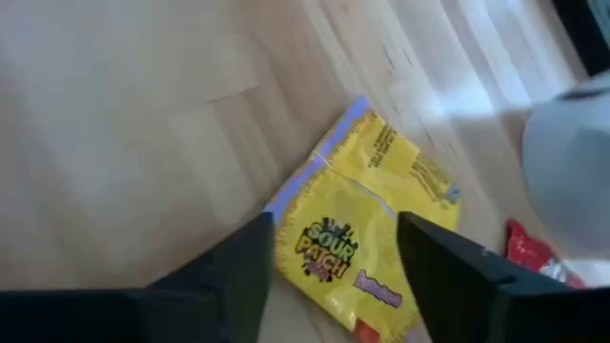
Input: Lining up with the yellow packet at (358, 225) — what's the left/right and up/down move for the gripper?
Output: right: 0.8 cm, then down: 0.8 cm
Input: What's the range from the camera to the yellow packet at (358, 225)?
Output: 12.3 cm
